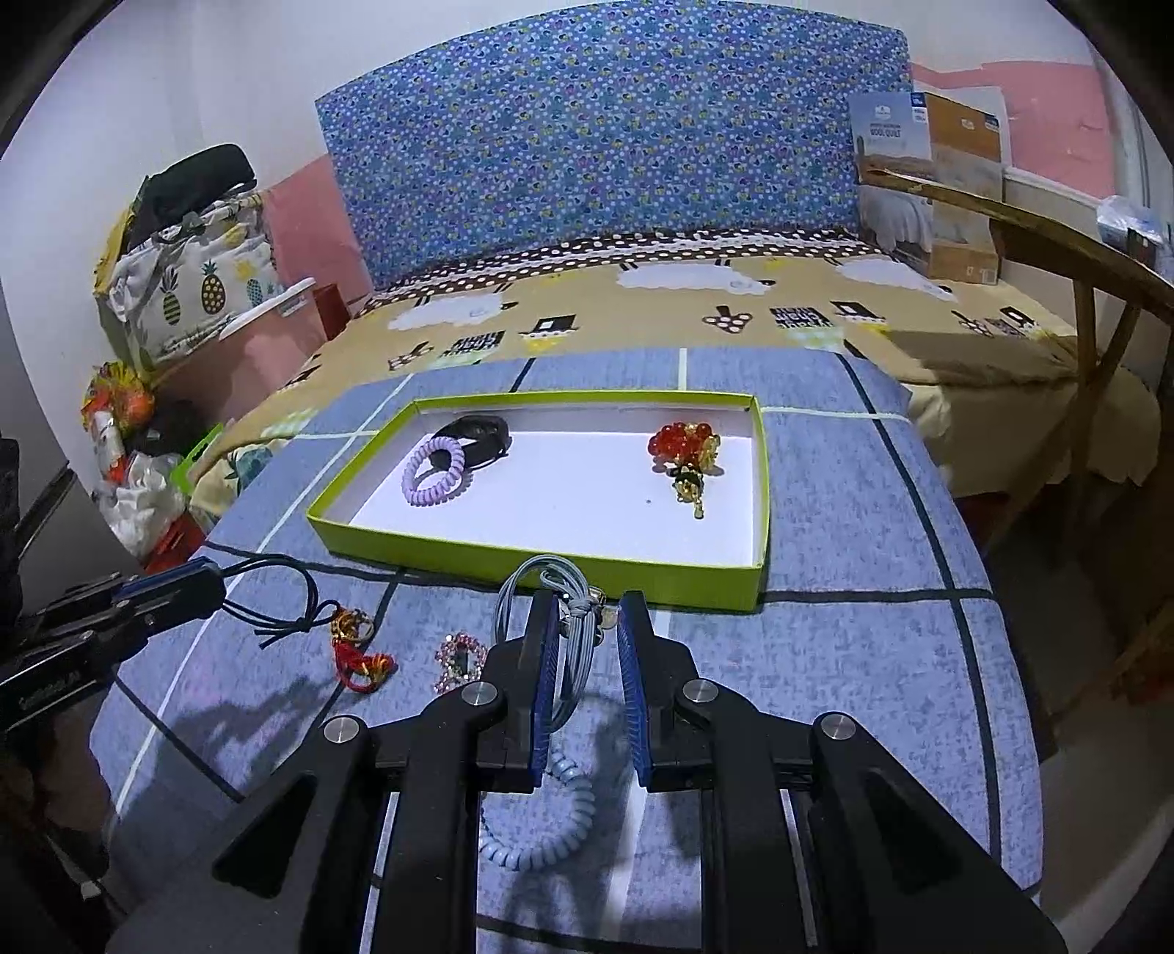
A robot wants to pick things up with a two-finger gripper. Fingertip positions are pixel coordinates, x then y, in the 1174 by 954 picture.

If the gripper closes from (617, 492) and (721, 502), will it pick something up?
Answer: No

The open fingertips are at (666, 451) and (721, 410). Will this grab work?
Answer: No

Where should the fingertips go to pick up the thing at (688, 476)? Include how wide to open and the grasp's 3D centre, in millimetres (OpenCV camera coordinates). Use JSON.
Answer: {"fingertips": [[635, 459], [733, 463]], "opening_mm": 62, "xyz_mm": [62, -20, 276]}

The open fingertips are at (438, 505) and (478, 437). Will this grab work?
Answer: No

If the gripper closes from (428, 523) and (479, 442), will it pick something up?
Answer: No

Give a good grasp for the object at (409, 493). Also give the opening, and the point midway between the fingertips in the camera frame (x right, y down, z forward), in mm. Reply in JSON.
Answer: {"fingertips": [[392, 478], [486, 481]], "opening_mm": 83, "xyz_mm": [-105, -10, 309]}

